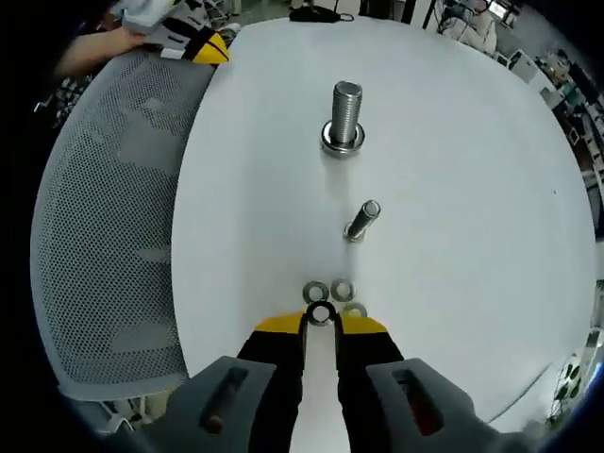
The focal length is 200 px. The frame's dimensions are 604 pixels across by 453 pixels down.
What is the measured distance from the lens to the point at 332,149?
154mm

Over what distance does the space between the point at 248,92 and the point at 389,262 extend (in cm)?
24.0

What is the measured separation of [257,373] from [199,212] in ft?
0.492

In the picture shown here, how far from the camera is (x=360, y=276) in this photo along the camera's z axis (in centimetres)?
14.2

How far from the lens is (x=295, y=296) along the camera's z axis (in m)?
0.141

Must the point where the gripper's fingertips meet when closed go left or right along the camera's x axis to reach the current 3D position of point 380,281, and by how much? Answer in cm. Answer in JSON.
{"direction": "right", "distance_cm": 3.9}

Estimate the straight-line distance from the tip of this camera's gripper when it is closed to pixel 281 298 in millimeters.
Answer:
38

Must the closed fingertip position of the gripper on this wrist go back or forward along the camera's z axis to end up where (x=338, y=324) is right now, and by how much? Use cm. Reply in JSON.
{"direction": "back", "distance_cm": 3.4}

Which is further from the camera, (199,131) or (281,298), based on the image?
(199,131)

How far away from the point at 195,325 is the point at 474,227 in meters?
0.271

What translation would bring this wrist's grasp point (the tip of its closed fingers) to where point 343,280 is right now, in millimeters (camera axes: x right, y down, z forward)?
(11, -15, 14)

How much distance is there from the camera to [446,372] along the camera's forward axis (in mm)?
115

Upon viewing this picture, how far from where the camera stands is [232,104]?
0.191 meters

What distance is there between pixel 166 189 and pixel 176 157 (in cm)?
4.3

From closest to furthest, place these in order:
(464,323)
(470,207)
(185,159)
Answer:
1. (464,323)
2. (470,207)
3. (185,159)

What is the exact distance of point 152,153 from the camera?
16.2 centimetres

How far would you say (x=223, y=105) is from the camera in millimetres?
193

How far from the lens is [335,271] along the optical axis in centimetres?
14.4

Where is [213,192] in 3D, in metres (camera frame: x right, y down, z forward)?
(-0.091, -0.030, 0.164)

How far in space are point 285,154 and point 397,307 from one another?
0.521 ft

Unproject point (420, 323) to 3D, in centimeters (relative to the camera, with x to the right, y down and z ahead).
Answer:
(8.6, 7.9, 13.0)

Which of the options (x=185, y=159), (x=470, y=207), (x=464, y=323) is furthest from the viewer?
(x=185, y=159)

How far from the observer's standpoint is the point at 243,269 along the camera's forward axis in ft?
0.483

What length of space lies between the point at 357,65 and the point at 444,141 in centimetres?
15.4

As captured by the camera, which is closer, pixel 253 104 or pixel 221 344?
pixel 221 344

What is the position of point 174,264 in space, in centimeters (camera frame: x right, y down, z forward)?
(-13.0, 3.6, 15.0)

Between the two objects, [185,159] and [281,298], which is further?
[185,159]
